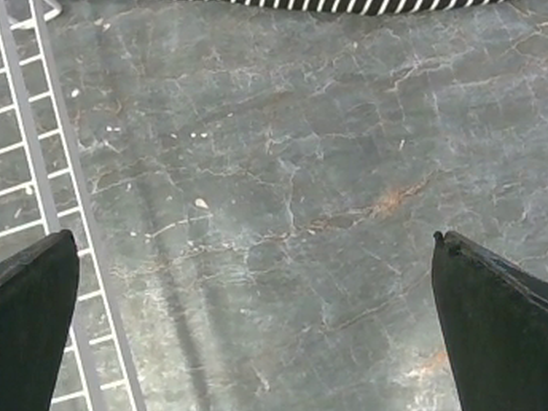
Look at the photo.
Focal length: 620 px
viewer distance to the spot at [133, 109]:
424 mm
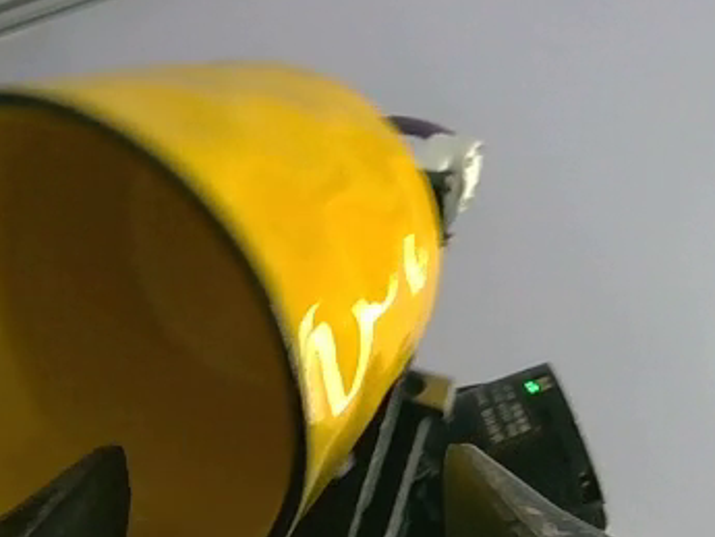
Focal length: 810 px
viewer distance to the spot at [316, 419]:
111 mm
